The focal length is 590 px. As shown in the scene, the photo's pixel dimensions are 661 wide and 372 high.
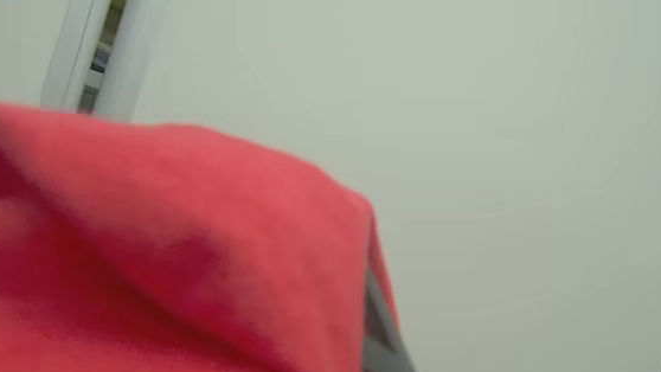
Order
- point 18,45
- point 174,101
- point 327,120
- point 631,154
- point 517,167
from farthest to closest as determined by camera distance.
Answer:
1. point 631,154
2. point 517,167
3. point 327,120
4. point 174,101
5. point 18,45

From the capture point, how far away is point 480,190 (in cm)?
76.1

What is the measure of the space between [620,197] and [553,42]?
0.283 m

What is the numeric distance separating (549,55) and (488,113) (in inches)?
5.00

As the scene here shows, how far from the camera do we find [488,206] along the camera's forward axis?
77.0 centimetres

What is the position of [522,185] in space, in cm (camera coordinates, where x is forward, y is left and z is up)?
(79.3, -26.1, 0.0)

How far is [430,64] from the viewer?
70.1 cm

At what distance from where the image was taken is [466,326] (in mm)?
776

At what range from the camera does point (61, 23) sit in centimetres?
50.7

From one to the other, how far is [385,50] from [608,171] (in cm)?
43.4

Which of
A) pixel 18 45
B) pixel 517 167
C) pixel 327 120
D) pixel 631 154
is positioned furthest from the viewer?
pixel 631 154

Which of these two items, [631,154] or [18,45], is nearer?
[18,45]

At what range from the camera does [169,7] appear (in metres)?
0.549

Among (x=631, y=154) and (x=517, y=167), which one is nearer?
(x=517, y=167)

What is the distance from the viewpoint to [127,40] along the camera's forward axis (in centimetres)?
53.5

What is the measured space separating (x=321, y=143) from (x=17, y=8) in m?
0.315

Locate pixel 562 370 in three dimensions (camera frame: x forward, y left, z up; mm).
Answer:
(882, -360, -287)

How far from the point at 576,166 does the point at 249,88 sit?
0.505 metres

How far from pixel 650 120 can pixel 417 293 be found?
1.606ft

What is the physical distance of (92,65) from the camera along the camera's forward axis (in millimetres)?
525

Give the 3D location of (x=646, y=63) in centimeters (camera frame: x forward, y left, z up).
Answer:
(88.2, -47.2, 18.3)

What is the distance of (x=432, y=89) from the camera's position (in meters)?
0.709
